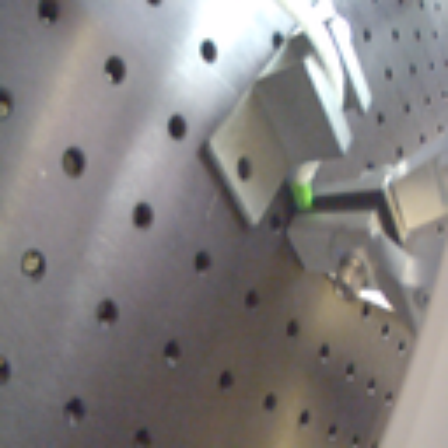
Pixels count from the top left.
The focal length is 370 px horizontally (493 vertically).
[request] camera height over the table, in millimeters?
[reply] 106
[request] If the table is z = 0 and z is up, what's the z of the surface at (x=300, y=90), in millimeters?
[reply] 22
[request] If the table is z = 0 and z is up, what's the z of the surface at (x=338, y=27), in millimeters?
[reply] 28
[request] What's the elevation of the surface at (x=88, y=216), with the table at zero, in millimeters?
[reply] 0
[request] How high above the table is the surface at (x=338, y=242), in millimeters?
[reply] 33
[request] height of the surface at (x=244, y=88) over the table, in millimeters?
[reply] 0
